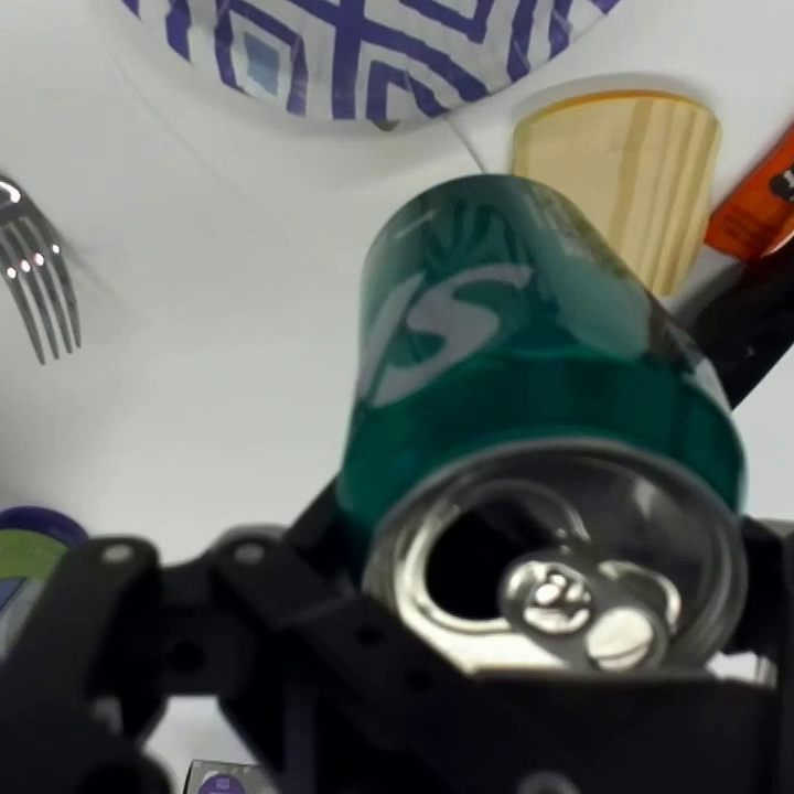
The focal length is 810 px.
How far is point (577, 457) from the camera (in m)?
0.12
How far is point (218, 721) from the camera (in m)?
0.49
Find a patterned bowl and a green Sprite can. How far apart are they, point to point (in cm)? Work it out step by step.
Patterned bowl: at (338, 58), depth ~ 21.4 cm
Green Sprite can: at (538, 486), depth ~ 12.0 cm
Gap across the image ~ 10.8 cm
Depth gap = 21.4 - 12.0 = 9.4 cm
Total distance = sqrt(gap across the image**2 + depth gap**2) = sqrt(10.8**2 + 9.4**2) = 14.3 cm
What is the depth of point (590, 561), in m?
0.12
